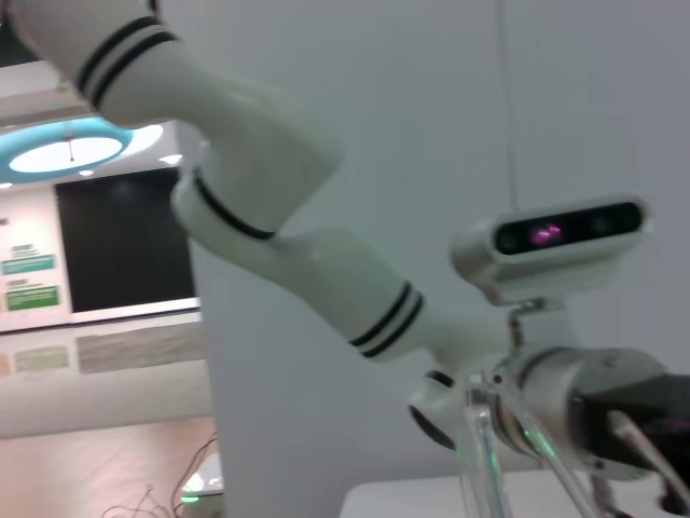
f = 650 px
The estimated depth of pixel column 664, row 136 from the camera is 26 inches.
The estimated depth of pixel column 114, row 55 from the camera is 14 inches.
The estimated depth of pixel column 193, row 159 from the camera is 29 inches.
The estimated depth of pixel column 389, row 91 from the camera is 27 inches.
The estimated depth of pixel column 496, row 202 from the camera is 27 inches.
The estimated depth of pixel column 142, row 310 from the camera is 189 inches.
